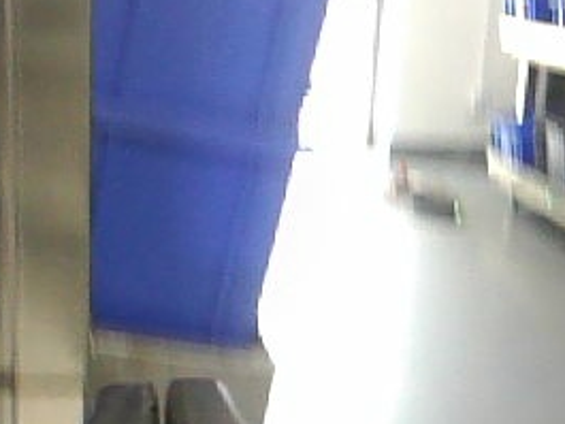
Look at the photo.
Operator: Give me the range from the camera to the point at column 156, row 194. Use cm. Leave out the unit.
Robot: 74.9
Operator: Give me the range from the camera to the point at column 205, row 9. Use cm. Leave out the unit.
Robot: 72.4
Operator: Give me the range from the camera to the point at column 158, row 258. Use cm. Leave out the unit.
Robot: 76.2
Operator: Give me the range from the camera to the point at column 323, row 7. Use cm. Leave out the unit.
Robot: 73.4
Operator: Give me the range from the camera to the point at column 62, row 56. Use cm. Leave out the unit.
Robot: 61.6
Operator: Give me the range from the camera to the point at column 58, row 156. Use cm. Leave out the unit.
Robot: 63.0
Operator: Estimate how far from the lens the point at column 15, row 401 is. Use cm. Leave out the unit.
Robot: 63.2
Operator: So how far is the point at column 156, row 194 from the point at column 62, row 56? Use cm. Leave out the unit.
Robot: 16.1
